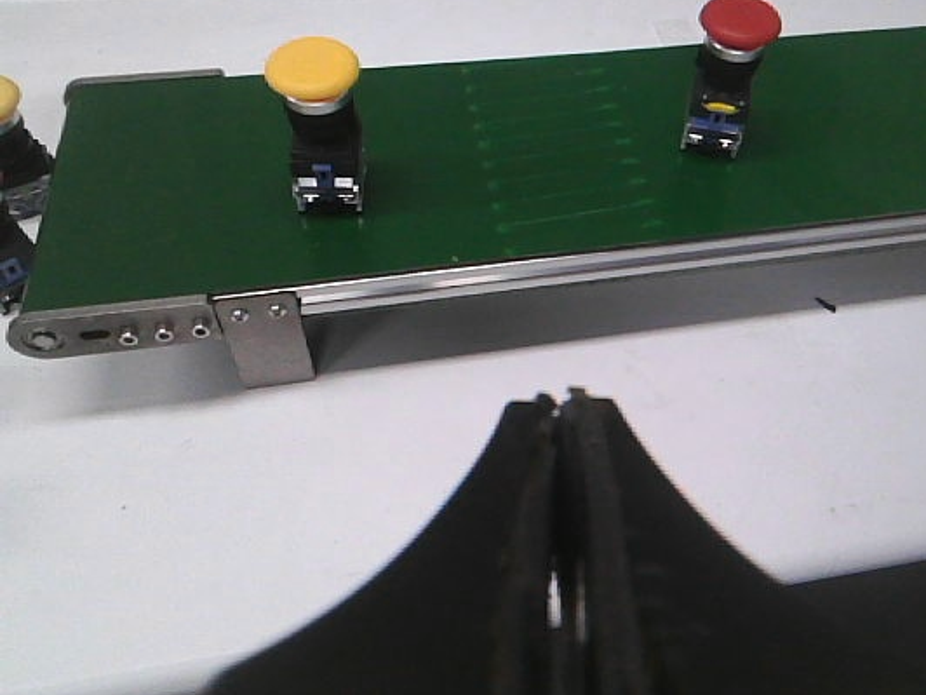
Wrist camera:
Question: Across, is the yellow button at 310,70 bigger than 0.7in?
Answer: yep

Question: How far from the camera would you say the red button at 744,23 is? Round it. Tell me briefly.
Answer: The red button at 744,23 sits 15in from the camera.

Question: What's the range from the camera to the yellow button at 310,70? Round it. Tell me briefly.
Answer: Looking through the camera, the yellow button at 310,70 is about 14in away.

